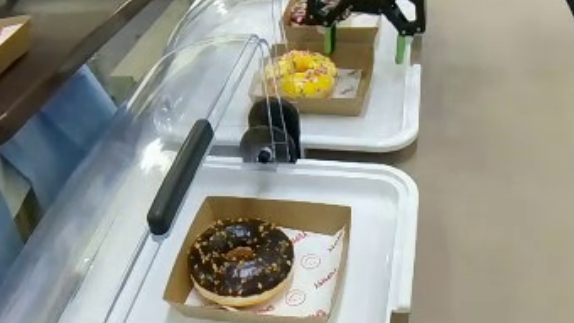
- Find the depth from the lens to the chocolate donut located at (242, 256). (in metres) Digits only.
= 0.543
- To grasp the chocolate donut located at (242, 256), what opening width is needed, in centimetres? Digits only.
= 9.3
